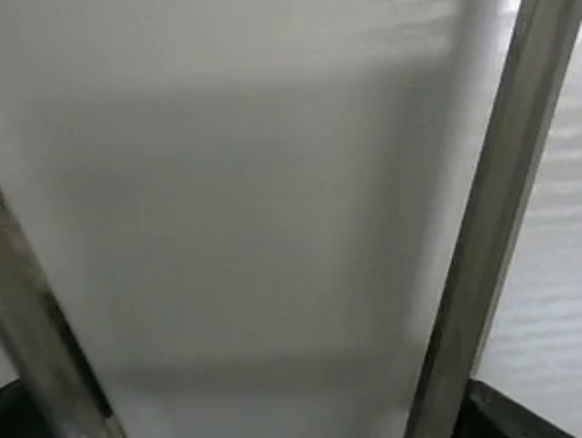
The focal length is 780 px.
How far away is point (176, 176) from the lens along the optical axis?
13.0 cm

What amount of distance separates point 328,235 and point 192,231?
23 mm

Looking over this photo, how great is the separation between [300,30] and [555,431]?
0.232 feet

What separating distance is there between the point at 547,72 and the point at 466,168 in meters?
0.019

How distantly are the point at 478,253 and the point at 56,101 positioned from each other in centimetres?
7.5

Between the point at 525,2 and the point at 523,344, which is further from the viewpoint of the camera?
the point at 523,344

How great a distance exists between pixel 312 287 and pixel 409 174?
0.085 ft

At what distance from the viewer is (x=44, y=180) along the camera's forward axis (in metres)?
0.131

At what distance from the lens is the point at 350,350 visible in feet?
0.463

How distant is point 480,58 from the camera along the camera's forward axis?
12.3 centimetres

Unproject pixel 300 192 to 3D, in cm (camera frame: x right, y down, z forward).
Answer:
(0.2, -0.4, 13.1)

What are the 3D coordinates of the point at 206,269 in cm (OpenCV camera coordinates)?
(-1.5, 0.9, 13.6)

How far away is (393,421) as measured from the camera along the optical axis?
5.76 inches

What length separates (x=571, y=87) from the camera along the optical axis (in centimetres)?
12.5

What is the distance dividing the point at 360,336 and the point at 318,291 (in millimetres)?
12

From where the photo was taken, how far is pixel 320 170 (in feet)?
0.426

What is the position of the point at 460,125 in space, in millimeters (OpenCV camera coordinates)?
(27, -15, 127)

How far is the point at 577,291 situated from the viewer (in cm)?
13.7

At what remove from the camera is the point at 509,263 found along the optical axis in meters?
0.135
